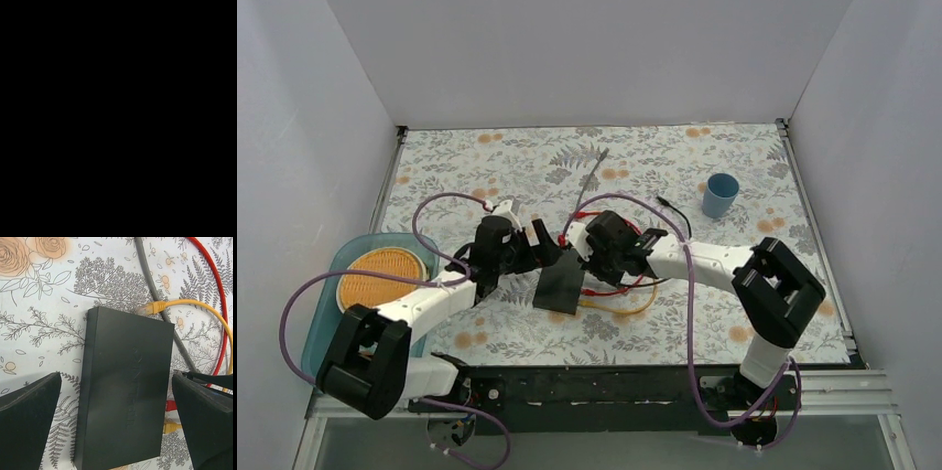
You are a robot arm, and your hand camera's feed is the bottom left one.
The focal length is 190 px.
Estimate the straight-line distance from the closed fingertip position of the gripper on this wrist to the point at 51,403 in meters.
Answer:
0.051

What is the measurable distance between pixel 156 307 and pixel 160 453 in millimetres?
197

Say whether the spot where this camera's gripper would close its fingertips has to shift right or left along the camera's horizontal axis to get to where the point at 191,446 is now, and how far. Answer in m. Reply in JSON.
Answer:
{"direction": "right", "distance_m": 0.045}

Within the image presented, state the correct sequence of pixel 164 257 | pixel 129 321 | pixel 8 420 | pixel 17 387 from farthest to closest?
pixel 164 257, pixel 129 321, pixel 17 387, pixel 8 420

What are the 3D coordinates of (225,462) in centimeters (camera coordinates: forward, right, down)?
(7.8, 4.5, 4.6)

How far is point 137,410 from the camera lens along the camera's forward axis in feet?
0.662

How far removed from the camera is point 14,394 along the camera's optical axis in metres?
0.097

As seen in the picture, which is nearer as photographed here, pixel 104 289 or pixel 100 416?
pixel 100 416

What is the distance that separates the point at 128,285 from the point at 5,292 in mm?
124

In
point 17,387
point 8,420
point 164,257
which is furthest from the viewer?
point 164,257

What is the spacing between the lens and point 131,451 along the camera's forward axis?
0.202m

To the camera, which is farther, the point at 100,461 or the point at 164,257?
the point at 164,257

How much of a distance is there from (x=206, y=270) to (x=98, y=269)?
0.596 feet

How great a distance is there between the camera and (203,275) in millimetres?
282

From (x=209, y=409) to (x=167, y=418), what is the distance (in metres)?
0.186

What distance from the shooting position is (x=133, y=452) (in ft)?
0.668

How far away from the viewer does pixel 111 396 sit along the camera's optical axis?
0.185 metres

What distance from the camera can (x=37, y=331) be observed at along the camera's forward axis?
0.170m

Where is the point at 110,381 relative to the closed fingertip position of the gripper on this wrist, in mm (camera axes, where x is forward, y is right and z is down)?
(34, -5, 8)

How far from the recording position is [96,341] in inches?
6.83

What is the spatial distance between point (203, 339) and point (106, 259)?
0.188 meters

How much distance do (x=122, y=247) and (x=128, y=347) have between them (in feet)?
0.369

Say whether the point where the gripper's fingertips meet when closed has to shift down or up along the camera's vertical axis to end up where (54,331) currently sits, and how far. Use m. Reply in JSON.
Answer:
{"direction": "up", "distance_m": 0.040}

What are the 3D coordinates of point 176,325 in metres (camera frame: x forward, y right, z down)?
(0.259, 0.082, -0.038)

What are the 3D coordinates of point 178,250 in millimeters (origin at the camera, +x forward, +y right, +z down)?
(252, 83, -137)

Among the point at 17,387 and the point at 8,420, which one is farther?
the point at 17,387

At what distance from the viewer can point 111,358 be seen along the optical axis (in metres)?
0.183
